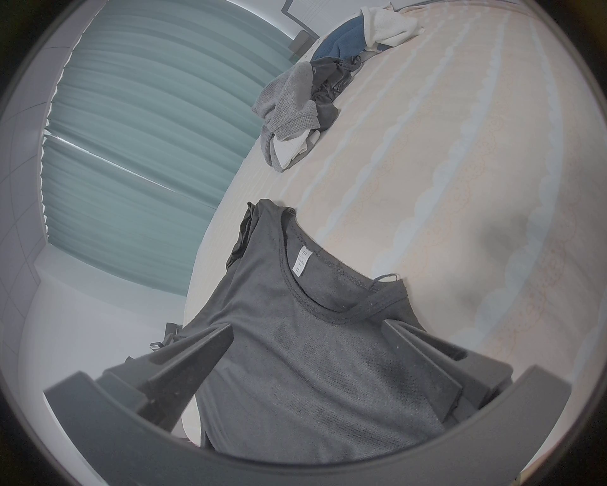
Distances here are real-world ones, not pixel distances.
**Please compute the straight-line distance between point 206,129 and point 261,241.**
143.0 cm

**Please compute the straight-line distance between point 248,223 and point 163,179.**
153.5 cm

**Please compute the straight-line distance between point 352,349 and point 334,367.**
2.2 cm

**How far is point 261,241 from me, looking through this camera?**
27.3 cm

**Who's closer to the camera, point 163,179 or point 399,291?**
point 399,291

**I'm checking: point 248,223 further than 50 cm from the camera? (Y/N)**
N

